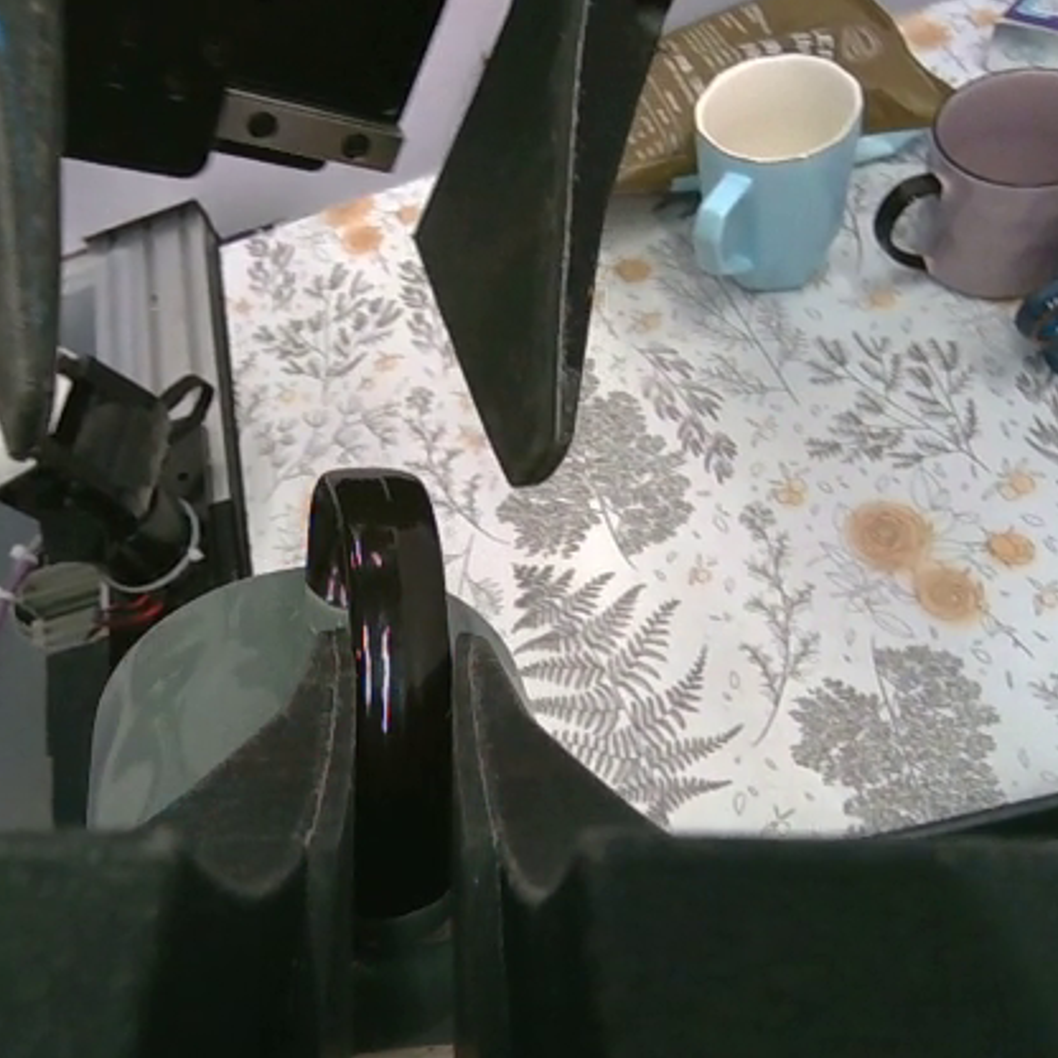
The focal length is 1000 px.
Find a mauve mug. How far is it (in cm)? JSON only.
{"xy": [1028, 143], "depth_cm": 52.2}
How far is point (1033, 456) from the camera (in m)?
0.502
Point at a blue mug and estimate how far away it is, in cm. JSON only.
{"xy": [782, 118], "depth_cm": 52.8}
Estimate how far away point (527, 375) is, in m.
0.165
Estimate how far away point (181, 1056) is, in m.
0.037
